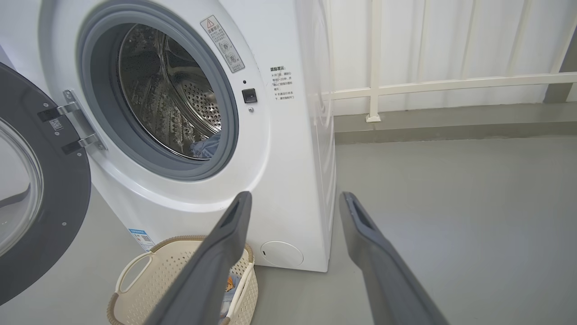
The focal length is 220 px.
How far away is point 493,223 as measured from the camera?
0.578 meters

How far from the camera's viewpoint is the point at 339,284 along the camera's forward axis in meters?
0.518

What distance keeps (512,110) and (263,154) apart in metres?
1.251

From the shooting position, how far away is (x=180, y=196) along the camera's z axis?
0.521 m

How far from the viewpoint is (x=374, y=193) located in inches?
30.26

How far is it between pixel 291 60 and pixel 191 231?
1.563 feet

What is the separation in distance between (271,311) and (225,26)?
0.556 metres

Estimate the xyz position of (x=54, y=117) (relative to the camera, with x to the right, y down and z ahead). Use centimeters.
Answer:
(-43.5, -8.3, 40.3)

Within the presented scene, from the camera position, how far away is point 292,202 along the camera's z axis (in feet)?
1.393

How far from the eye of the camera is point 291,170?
386 mm

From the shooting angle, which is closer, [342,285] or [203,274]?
[203,274]

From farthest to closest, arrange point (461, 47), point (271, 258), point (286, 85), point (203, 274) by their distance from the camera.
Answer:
point (461, 47), point (271, 258), point (286, 85), point (203, 274)

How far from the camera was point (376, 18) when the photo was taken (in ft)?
2.951

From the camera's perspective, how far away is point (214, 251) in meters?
0.070

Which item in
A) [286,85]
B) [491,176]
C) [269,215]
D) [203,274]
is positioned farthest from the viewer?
[491,176]

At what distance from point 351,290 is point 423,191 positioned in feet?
1.419

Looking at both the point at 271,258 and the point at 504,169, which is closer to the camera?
the point at 271,258

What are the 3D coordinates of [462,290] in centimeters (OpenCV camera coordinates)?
(37.3, 27.3, 45.4)

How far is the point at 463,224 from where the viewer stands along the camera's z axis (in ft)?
1.952

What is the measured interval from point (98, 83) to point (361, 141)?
3.252 feet

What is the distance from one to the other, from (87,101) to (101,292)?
54.1 cm

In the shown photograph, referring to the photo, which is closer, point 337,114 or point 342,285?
point 342,285

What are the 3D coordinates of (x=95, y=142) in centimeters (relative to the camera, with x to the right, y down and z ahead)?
(-41.6, -4.1, 47.7)
